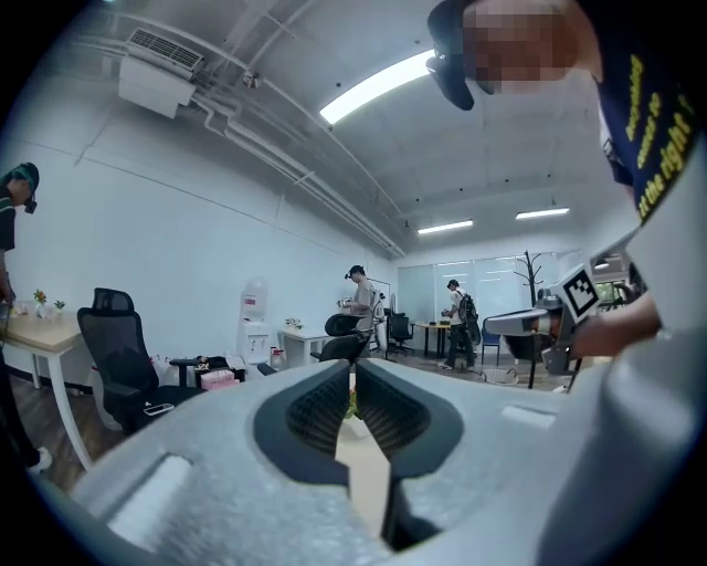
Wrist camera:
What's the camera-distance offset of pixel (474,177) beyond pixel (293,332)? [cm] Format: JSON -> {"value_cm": 83}
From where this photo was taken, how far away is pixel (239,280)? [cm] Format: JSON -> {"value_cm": 172}
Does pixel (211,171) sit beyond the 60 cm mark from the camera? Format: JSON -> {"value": true}
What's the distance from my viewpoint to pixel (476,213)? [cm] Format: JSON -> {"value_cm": 368}
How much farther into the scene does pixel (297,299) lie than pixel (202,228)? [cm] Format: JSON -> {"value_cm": 99}
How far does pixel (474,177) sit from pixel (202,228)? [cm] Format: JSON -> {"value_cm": 467}
